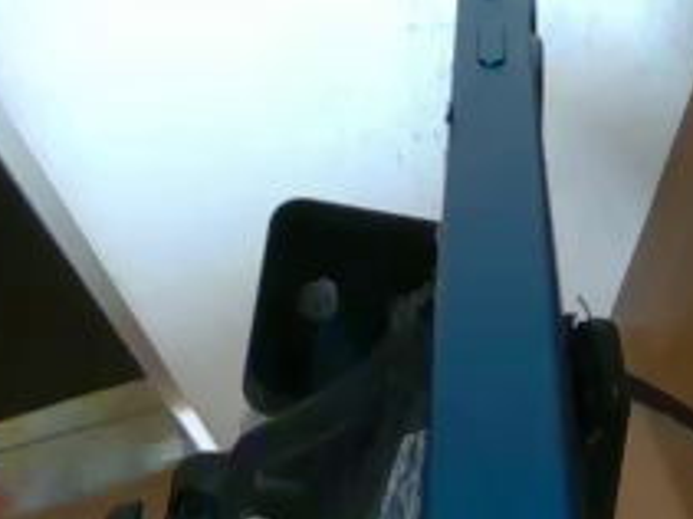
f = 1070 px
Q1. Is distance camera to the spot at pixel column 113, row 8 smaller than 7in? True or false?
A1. False

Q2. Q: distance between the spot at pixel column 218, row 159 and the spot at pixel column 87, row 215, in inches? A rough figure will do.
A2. Around 3in.

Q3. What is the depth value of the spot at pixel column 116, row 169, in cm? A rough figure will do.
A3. Approximately 57cm.

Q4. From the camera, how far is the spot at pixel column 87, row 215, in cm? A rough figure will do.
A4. I'd estimate 60cm.

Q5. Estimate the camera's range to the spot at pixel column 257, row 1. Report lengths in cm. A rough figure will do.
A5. Estimated at 48cm.

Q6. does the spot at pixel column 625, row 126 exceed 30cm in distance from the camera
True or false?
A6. True

